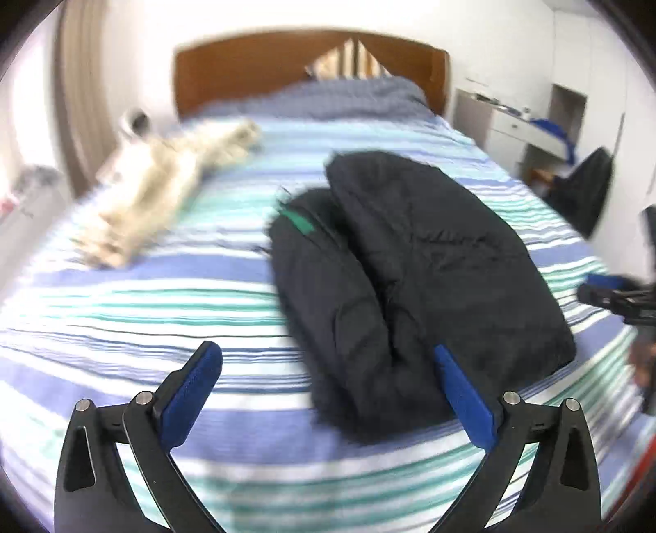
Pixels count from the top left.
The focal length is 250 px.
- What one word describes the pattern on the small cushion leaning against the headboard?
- Striped
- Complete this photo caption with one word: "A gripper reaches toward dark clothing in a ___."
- Bedroom
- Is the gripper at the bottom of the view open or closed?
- It is open
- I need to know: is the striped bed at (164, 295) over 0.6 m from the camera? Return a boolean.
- False
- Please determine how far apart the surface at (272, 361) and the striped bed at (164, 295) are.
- Somewhere around 0.176 m.
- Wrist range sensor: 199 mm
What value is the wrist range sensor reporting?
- 199 mm
